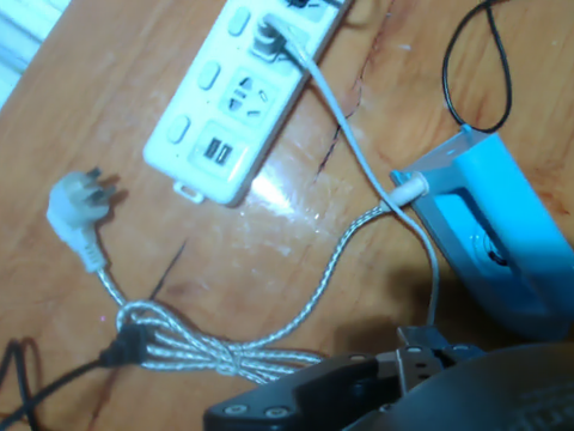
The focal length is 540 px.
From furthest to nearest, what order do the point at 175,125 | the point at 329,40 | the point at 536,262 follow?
the point at 329,40 → the point at 175,125 → the point at 536,262

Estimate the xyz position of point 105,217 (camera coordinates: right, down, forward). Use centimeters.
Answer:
(-13.4, 0.1, 41.2)

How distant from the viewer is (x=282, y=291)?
40.4 cm

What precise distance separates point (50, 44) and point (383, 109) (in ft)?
0.822

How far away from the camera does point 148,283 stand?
0.410m

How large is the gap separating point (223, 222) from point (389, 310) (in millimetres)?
141

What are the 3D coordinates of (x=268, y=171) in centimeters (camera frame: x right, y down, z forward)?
(-1.4, -3.3, 40.6)

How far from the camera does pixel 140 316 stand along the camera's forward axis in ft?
1.320

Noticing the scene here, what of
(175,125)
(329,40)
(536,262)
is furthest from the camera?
(329,40)

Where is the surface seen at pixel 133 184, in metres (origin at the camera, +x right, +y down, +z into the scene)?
(-0.113, -0.023, 0.411)

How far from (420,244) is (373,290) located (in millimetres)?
49

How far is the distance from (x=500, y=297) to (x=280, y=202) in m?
0.169

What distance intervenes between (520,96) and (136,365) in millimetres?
349

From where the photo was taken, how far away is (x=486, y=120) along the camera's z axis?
0.397 m

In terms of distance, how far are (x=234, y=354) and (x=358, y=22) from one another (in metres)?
0.260

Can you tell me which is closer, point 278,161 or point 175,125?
point 175,125

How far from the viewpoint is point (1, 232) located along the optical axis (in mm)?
416

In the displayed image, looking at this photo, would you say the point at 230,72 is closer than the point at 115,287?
Yes

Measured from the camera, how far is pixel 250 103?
0.375 m

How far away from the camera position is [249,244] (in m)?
0.406

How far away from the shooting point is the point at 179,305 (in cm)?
40.8

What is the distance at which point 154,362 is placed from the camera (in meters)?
0.388
